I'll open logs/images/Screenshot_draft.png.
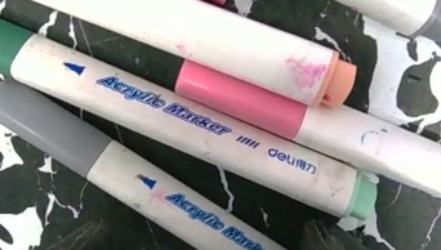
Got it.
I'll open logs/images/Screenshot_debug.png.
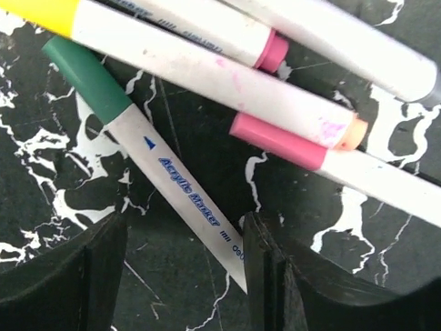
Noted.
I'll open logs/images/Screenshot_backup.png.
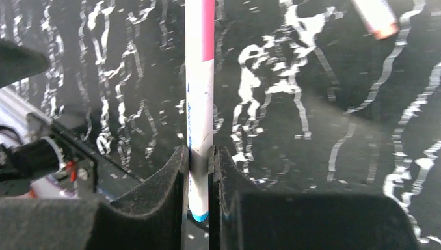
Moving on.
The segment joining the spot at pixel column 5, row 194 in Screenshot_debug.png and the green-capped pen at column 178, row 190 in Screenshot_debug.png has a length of 3.0 in.
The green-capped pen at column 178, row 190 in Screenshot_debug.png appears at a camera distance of 5.5 in.
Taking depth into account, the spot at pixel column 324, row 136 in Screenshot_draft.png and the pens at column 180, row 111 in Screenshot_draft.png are 1.4 in apart.
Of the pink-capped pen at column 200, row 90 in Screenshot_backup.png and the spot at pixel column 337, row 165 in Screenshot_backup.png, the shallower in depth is the pink-capped pen at column 200, row 90 in Screenshot_backup.png.
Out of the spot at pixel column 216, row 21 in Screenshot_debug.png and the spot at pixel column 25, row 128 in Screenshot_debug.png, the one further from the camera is the spot at pixel column 25, row 128 in Screenshot_debug.png.
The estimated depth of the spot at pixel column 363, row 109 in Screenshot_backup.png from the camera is 8.0 in.
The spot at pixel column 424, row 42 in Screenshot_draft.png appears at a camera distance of 5.0 in.
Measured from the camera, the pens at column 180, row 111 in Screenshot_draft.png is 5.4 in away.
